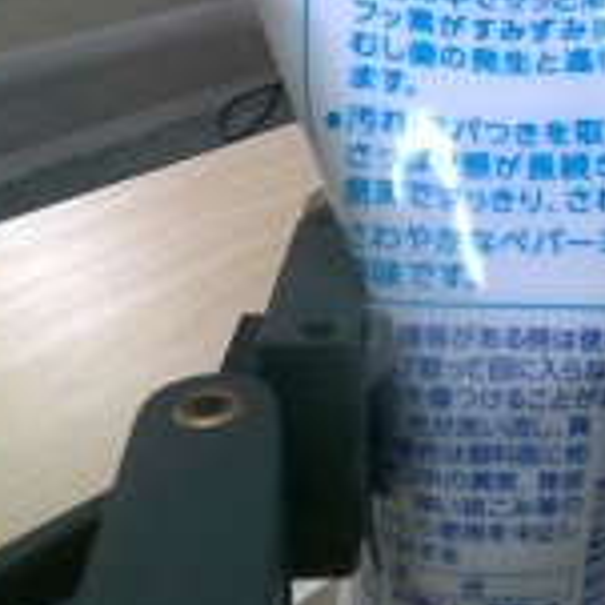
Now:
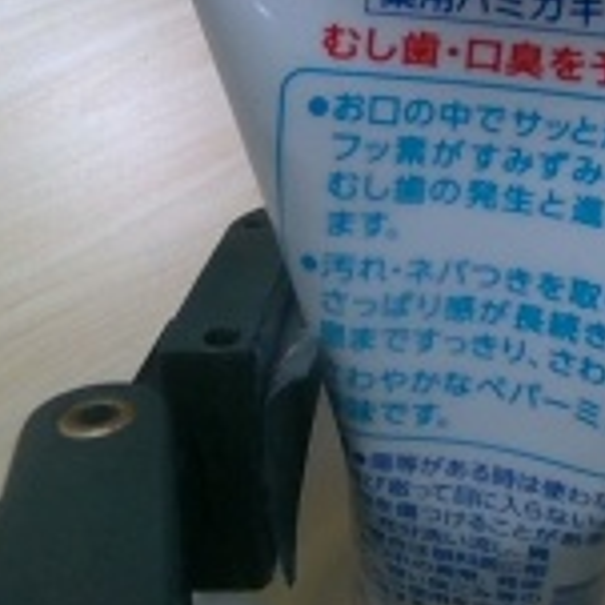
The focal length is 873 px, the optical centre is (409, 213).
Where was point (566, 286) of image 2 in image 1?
moved
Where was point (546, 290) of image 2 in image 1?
moved
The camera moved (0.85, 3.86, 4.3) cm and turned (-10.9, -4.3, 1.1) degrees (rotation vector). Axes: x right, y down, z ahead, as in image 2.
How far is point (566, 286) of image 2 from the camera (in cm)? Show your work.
Same point in image 1: it moved, so can't triangulate
Depth by eye ~ 7.1 cm
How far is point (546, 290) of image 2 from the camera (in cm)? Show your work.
Same point in image 1: it moved, so can't triangulate
Depth by eye ~ 7.1 cm
